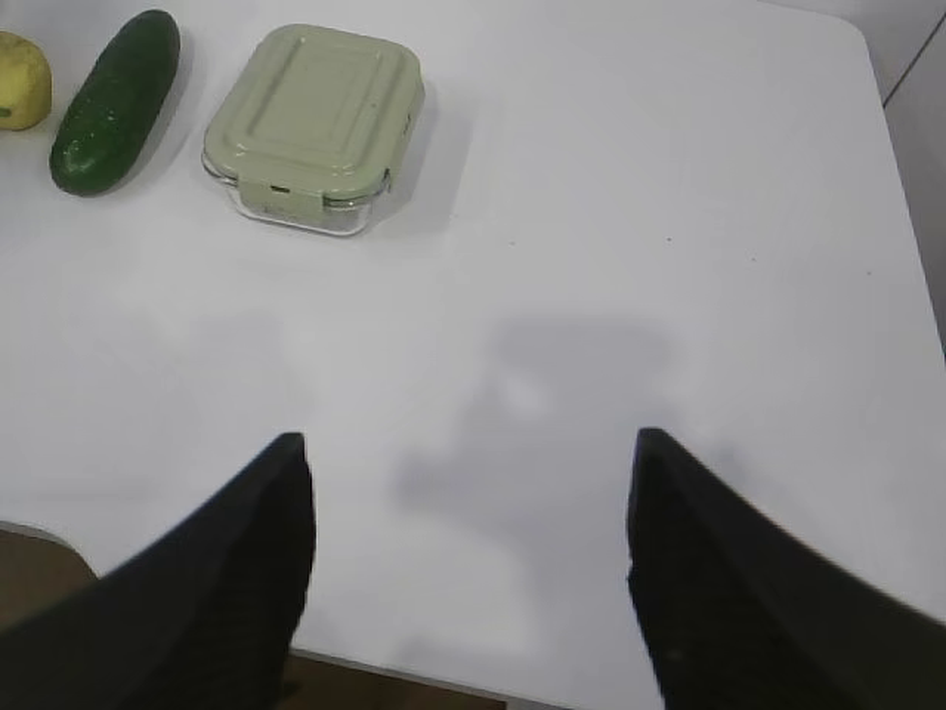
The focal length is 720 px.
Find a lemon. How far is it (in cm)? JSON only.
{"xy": [24, 67], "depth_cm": 44.8}
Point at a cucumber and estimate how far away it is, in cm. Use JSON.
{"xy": [113, 111], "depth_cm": 43.9}
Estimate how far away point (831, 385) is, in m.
0.431
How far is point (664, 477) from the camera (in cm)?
10.1
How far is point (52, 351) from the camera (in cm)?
38.7
